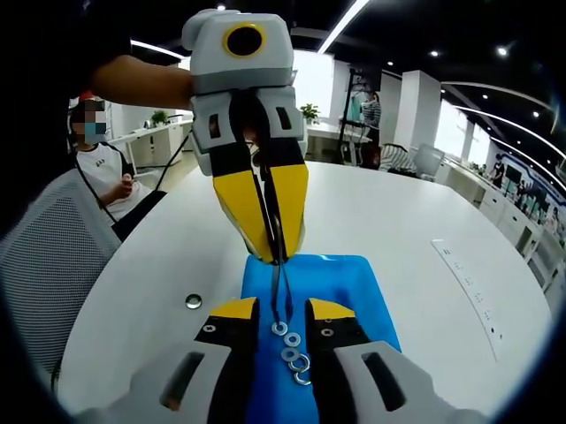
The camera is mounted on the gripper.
Q1. Depth to pixel (328, 76), please. No need to be exact.
A1. 3236 mm

Q2. Depth to pixel (175, 223), please. No need to be exact.
A2. 287 mm

Q3. Depth to pixel (378, 157), please. No need to be exact.
A3. 1959 mm

Q4. Depth to pixel (374, 177), please. No need to be exact.
A4. 588 mm

Q5. Depth to pixel (184, 186), please. No need to be exact.
A5. 414 mm

